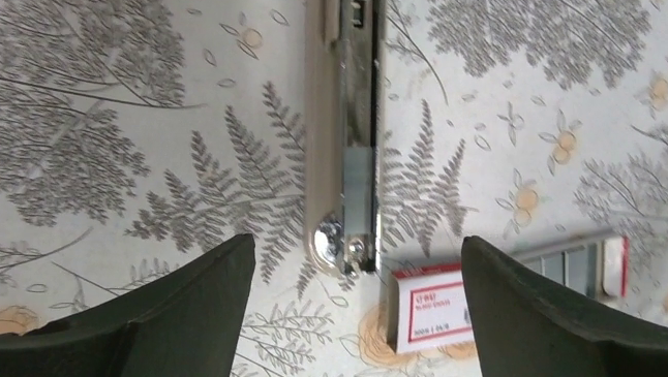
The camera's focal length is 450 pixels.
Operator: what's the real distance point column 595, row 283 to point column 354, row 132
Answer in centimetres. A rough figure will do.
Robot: approx. 17 centimetres
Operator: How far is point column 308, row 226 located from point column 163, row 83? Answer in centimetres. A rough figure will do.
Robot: approx. 9 centimetres
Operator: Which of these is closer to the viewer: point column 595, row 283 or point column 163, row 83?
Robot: point column 163, row 83
